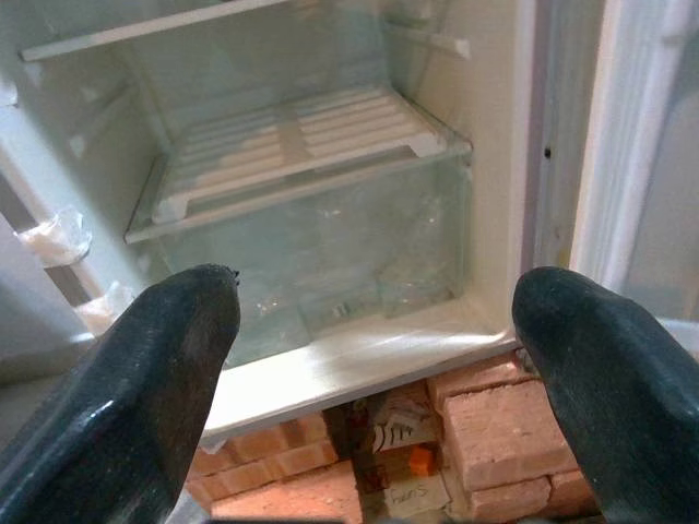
Distance of the spot at (x=45, y=200) from camera < 20 inches?
Yes.
Depth check: is the spot at (x=135, y=305) in front of the spot at (x=659, y=168) from the camera's point of view?
Yes.
Looking at this photo, is the spot at (x=232, y=400) or the spot at (x=663, y=206) farther from where the picture was taken?
The spot at (x=232, y=400).
Tell me the distance between the camera and the spot at (x=506, y=475). Give it in inches.
19.9 inches.
Find the real distance, not the image one, between the spot at (x=135, y=305) and the spot at (x=506, y=475). Give it in inches.
21.1 inches.
Tell me how far into the scene the spot at (x=638, y=270) sits, measured from the camera. Give it in inches.
13.0 inches.
